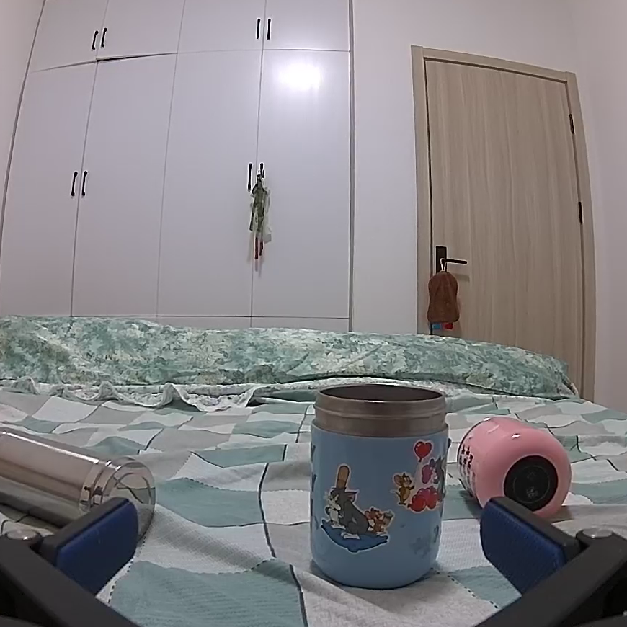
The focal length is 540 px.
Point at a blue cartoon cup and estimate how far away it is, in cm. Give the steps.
Location: (377, 487)
Endpoints: (310, 485), (445, 488)
Size in the image = √((445 - 310)² + (488 - 485)²) = 135 px
Actual size ≈ 7.8 cm
Depth = focal length × actual size / size in the image = 540 × 7.8 / 135 = 31.2 cm
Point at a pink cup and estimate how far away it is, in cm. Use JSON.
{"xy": [519, 474], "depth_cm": 39.0}
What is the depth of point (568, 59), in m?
2.355
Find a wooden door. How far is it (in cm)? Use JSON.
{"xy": [505, 206], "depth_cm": 238.1}
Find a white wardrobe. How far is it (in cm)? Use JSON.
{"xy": [199, 163], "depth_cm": 233.5}
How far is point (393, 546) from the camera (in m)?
0.288
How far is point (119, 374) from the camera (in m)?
1.203
